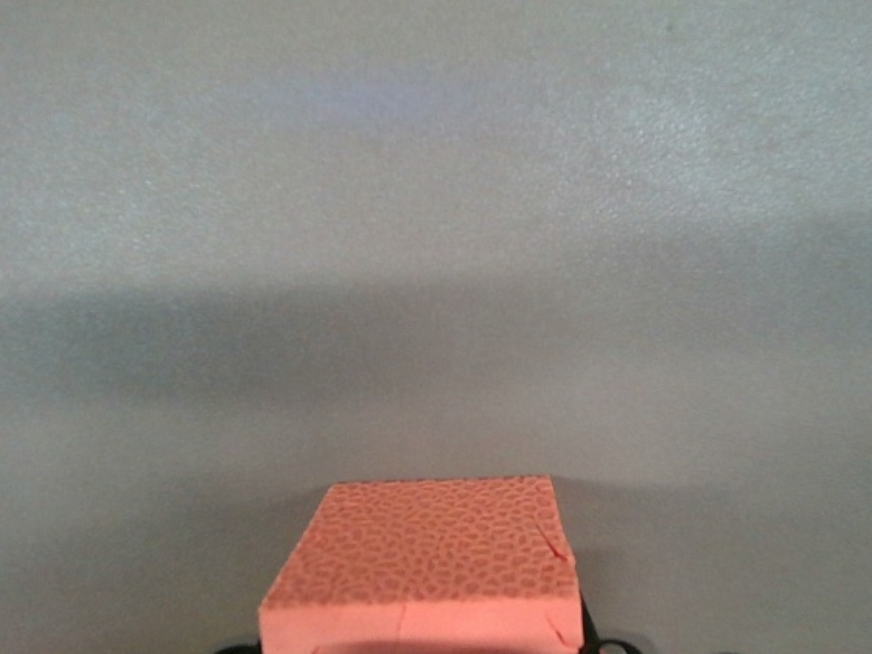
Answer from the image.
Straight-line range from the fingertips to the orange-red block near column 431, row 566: 5 centimetres.
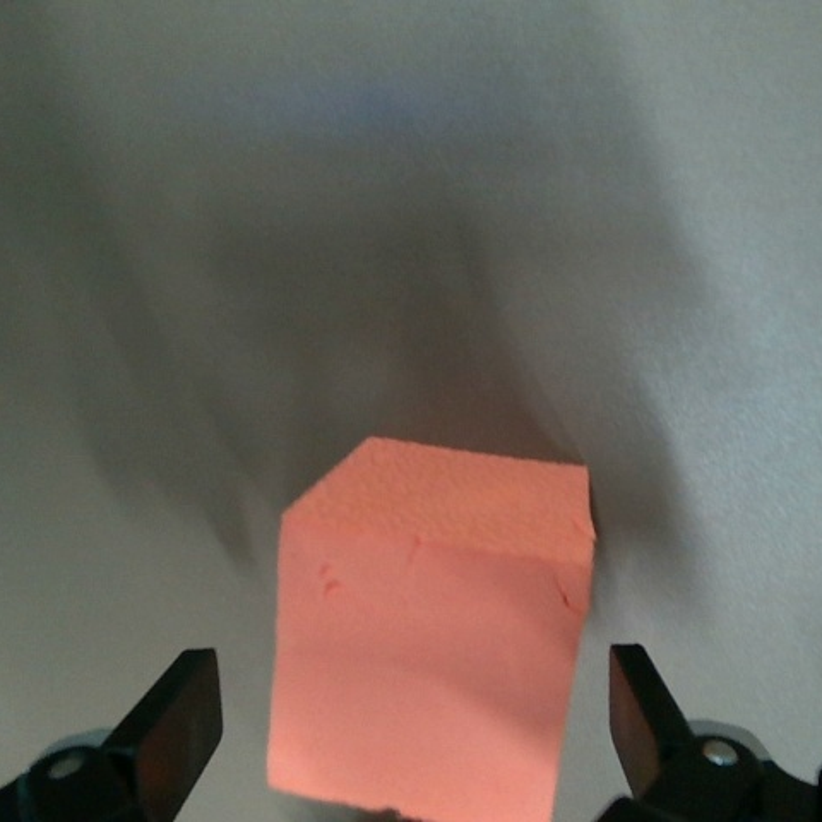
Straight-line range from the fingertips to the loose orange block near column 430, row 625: 5 centimetres.
